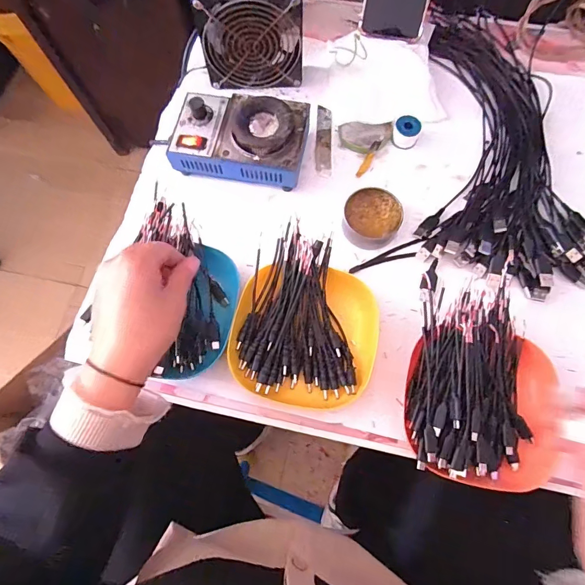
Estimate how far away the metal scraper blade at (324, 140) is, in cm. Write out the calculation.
Edge pixels: (323, 106), (323, 175)
True size ≈ 8.5 cm
Size in the image = 175 − 106 = 69 px
Focal length ≈ 400 px
Distance from the camera = focal length × true size ÷ size in the image = 400 × 8.5 ÷ 69 = 49.3 cm
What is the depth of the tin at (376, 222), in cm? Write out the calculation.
Edge pixels: (372, 187), (372, 250)
True size ≈ 6.9 cm
Size in the image = 250 − 187 = 63 px
Distance from the camera = focal length × true size ÷ size in the image = 400 × 6.9 ÷ 63 = 43.8 cm
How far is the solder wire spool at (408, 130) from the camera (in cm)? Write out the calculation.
Edge pixels: (407, 115), (407, 149)
True size ≈ 4.1 cm
Size in the image = 149 − 115 = 34 px
Distance from the camera = focal length × true size ÷ size in the image = 400 × 4.1 ÷ 34 = 48.2 cm
